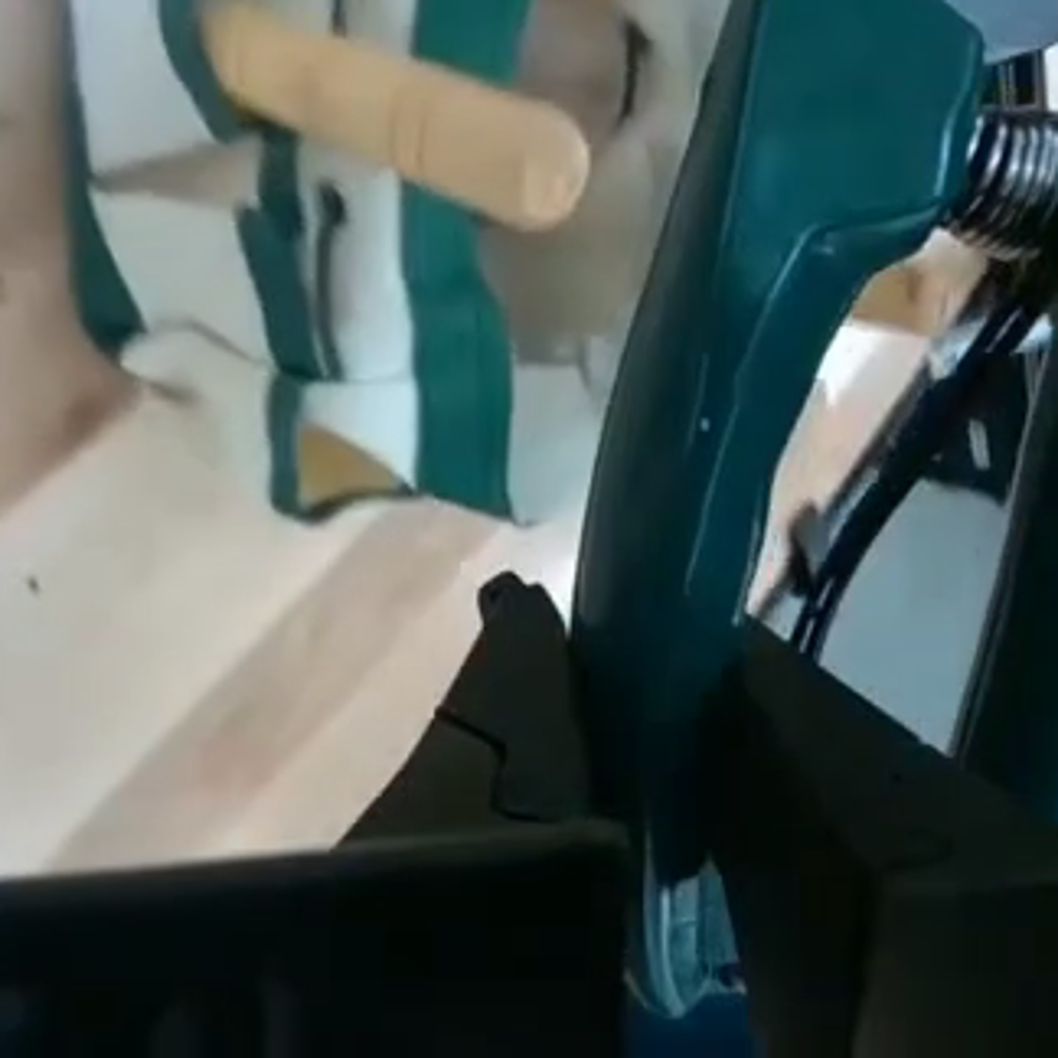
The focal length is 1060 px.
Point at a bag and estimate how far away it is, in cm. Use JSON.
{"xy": [383, 334], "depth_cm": 20.3}
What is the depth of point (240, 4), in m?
0.184
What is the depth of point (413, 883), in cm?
3.6
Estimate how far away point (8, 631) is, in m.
0.279
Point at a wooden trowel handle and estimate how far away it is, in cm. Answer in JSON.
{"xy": [471, 142], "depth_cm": 14.9}
